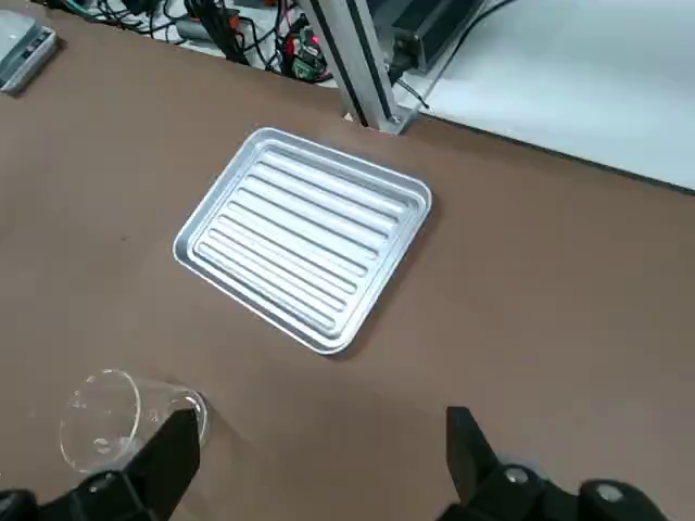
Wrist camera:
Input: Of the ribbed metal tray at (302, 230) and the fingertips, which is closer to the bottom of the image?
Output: the fingertips
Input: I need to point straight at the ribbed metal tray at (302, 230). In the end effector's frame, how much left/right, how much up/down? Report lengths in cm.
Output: 4.4 cm left, 5.3 cm up
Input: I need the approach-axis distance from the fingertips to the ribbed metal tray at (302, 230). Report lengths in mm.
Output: ~317 mm
